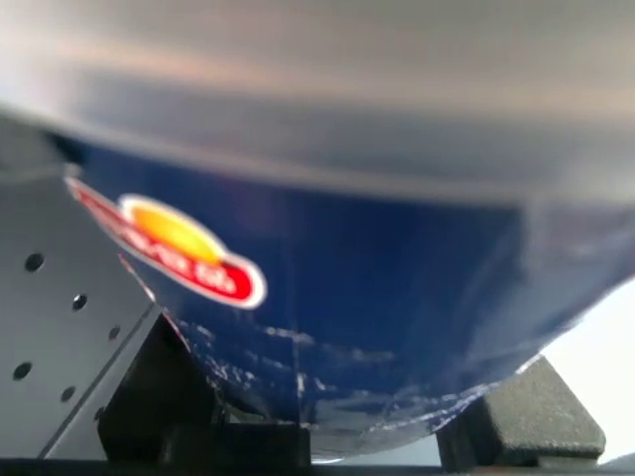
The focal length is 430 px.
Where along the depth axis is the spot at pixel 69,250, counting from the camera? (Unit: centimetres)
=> Estimated at 13 centimetres.
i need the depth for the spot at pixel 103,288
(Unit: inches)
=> 6 inches.
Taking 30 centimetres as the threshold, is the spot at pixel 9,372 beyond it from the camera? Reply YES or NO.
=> NO.
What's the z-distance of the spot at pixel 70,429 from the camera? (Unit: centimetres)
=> Around 15 centimetres.
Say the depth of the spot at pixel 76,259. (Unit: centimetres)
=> About 13 centimetres.
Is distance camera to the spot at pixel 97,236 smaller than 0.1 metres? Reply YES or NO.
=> NO.
